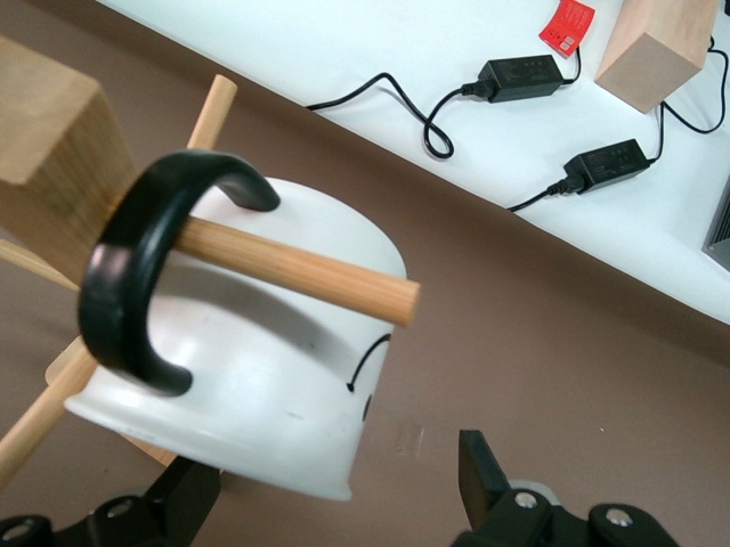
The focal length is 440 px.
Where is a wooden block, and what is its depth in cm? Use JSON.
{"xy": [657, 46], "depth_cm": 56.2}
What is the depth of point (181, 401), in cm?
11.0
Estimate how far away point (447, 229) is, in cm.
49.2
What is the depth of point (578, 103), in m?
0.621
